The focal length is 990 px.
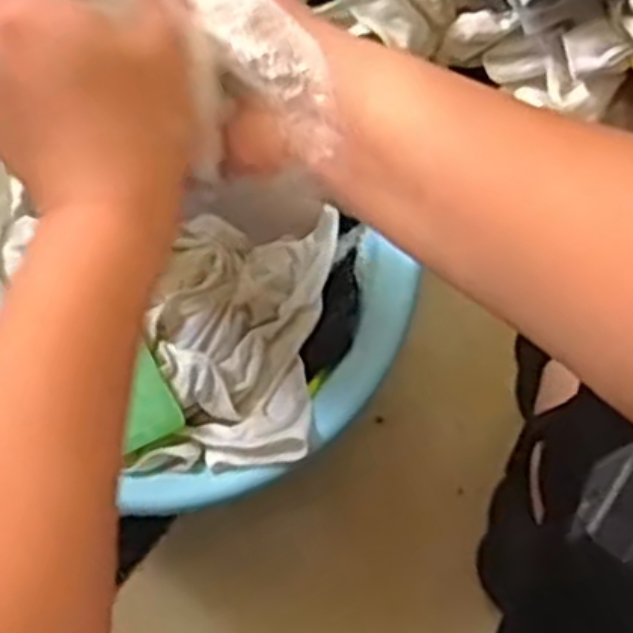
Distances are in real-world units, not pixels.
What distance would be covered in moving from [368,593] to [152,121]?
20.43 inches

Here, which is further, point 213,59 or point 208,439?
point 208,439

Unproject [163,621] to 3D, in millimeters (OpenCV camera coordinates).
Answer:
(-109, 209, 711)

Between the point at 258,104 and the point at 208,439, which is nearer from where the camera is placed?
the point at 258,104

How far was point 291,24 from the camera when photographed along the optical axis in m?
0.322

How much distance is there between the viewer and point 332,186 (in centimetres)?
33.4

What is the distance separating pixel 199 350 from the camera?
632 mm

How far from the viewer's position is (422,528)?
758 millimetres

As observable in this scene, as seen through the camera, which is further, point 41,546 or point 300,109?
point 300,109

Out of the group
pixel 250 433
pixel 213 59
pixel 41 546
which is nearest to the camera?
pixel 41 546

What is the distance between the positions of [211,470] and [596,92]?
404 mm

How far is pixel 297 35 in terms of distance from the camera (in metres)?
0.321

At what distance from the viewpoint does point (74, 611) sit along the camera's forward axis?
25.9 cm

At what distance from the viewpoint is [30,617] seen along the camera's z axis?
24.7cm

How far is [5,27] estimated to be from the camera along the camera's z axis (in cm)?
29.4

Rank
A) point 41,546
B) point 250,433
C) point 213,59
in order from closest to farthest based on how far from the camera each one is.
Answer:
point 41,546
point 213,59
point 250,433

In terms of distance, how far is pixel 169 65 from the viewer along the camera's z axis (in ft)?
1.006

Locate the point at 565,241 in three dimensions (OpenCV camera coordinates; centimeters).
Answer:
(7.0, -2.2, 29.3)

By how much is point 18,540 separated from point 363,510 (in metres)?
0.525

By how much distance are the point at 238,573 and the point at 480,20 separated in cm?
44.2

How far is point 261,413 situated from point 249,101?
32.9cm

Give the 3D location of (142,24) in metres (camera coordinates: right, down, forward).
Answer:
(-0.056, -0.094, 0.305)

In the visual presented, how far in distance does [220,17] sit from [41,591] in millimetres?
187
